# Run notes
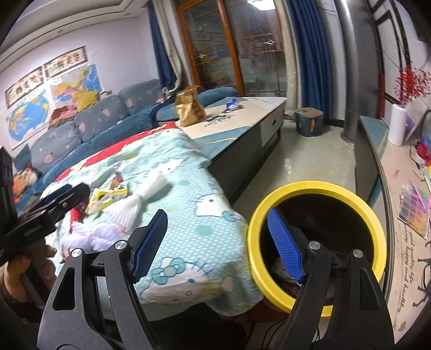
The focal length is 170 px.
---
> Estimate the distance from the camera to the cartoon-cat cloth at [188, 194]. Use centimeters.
It's about 29.3 centimetres away.
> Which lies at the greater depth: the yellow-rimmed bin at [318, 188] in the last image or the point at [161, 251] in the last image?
The farther one is the yellow-rimmed bin at [318, 188] in the last image.
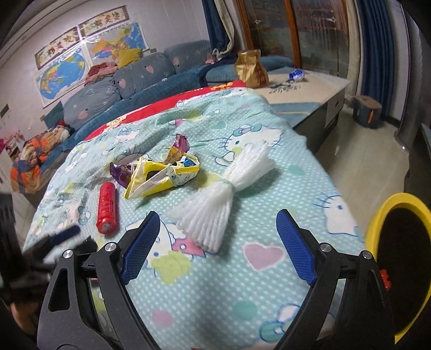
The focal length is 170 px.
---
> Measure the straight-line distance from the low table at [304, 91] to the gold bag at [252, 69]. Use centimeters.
roughly 33.4 centimetres
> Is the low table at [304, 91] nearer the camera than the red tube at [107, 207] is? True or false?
false
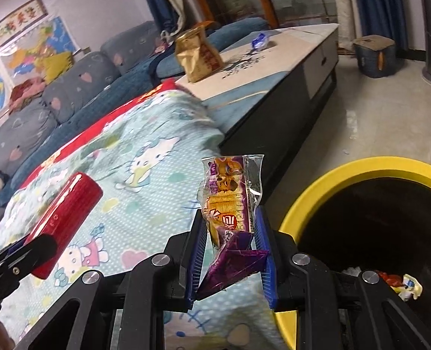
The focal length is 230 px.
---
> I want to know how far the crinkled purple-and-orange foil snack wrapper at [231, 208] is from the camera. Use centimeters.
About 11.8 centimetres from the camera.
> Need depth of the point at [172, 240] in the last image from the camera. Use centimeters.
Depth: 9.5 centimetres.
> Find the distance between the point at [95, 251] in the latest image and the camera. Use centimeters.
I'd estimate 26.0 centimetres.
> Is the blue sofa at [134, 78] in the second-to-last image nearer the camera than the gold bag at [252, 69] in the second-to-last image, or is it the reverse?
Pretty sure it's the gold bag.
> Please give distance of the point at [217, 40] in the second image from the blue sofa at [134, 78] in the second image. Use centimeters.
Around 140.6 centimetres.
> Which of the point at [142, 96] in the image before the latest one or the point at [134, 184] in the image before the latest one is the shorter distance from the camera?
It looks like the point at [134, 184] in the image before the latest one is nearer.
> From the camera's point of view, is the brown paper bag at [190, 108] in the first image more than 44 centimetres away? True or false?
true
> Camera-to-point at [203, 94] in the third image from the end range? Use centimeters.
Approximately 198.4 centimetres.
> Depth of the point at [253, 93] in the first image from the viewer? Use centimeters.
The camera is 228.8 centimetres from the point at [253, 93] in the first image.
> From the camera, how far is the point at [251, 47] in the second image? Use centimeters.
About 207.5 centimetres.
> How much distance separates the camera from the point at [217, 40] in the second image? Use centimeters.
201.0 centimetres.
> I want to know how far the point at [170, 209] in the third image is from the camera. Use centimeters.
I'd estimate 26.1 centimetres.
